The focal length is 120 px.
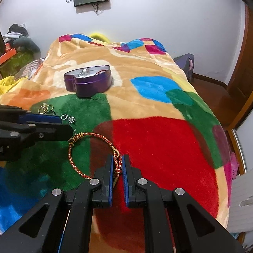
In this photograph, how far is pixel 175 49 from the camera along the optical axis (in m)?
1.26

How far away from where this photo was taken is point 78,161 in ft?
0.39

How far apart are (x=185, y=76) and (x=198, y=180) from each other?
50.6 cm

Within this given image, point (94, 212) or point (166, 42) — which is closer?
point (94, 212)

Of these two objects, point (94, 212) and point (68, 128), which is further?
point (68, 128)

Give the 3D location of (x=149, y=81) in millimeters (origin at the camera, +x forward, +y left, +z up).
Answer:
(239, -49, 94)

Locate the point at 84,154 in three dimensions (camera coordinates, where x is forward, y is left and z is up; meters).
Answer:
(0.126, 0.046, -0.031)

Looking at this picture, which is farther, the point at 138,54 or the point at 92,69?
the point at 138,54

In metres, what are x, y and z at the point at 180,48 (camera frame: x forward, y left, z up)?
(1.228, -0.745, 1.023)

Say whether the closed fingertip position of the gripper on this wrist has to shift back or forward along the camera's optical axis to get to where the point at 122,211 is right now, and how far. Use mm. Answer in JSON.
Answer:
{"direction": "back", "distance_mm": 37}

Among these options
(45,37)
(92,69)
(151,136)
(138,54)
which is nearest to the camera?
(151,136)

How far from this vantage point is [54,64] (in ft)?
1.08

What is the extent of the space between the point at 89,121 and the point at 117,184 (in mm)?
91

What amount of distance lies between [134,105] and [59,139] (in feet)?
0.36

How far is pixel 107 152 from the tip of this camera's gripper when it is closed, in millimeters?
15

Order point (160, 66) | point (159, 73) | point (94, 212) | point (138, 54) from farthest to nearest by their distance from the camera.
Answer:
point (138, 54) > point (160, 66) > point (159, 73) > point (94, 212)

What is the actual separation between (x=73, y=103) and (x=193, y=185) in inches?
8.32

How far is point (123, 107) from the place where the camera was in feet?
0.55

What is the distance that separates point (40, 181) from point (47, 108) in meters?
0.14

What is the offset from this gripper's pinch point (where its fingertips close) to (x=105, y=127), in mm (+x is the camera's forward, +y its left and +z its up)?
(23, 15, 38)

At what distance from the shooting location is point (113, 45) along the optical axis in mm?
712

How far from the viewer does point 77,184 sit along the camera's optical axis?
0.10m

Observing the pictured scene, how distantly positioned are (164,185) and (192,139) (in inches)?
2.81

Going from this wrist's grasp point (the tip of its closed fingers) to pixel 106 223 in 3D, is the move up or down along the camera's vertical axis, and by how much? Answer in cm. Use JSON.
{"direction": "down", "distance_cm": 4.9}

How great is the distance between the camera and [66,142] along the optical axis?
0.438ft

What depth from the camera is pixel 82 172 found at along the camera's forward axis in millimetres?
112

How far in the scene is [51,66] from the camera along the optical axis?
319 mm
